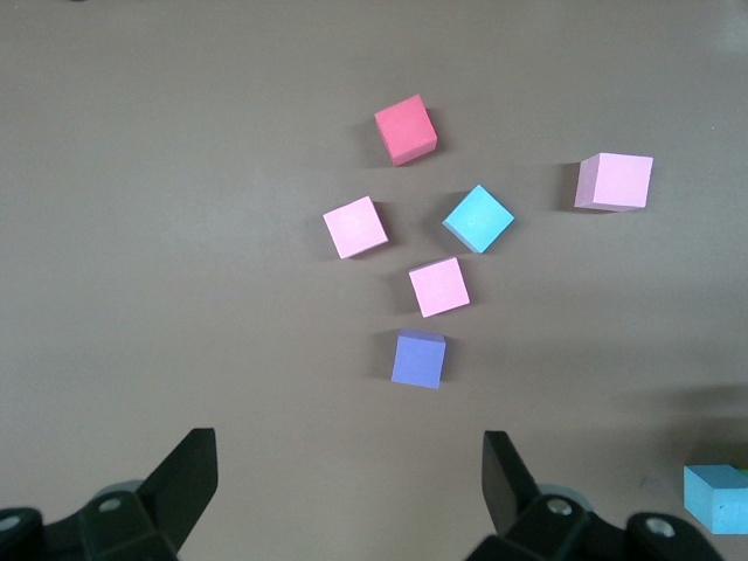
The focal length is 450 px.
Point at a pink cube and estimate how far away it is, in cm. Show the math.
Pixel: (403, 123)
Edge pixels: (384, 140), (429, 121)
Apparent size = sqrt((429 - 384)^2 + (140 - 121)^2) = 49 px
Real size: about 6.0 cm
Distance from the camera = focal length * real size / apparent size = 450 * 6.0 / 49 = 55.1 cm
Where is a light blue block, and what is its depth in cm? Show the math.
Pixel: (715, 490)
Edge pixels: (715, 465), (715, 533)
Apparent size = 533 - 465 = 68 px
Real size: about 8.4 cm
Distance from the camera = focal length * real size / apparent size = 450 * 8.4 / 68 = 55.6 cm
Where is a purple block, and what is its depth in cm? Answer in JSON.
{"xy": [614, 180], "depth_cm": 54.1}
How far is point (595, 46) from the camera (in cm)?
58.7
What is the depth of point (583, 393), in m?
0.625
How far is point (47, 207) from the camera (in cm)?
65.6
